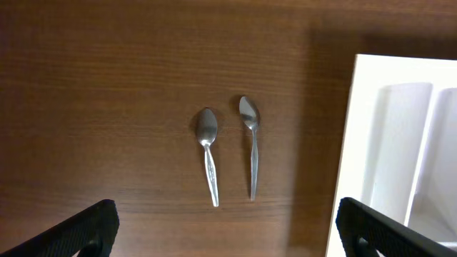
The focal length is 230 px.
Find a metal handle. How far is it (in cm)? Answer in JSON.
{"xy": [210, 166], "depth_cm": 30.3}
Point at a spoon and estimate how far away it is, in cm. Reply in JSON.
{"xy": [207, 127], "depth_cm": 29.2}
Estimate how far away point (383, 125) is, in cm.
29.6
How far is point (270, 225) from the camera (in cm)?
32.3
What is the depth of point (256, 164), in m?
0.305
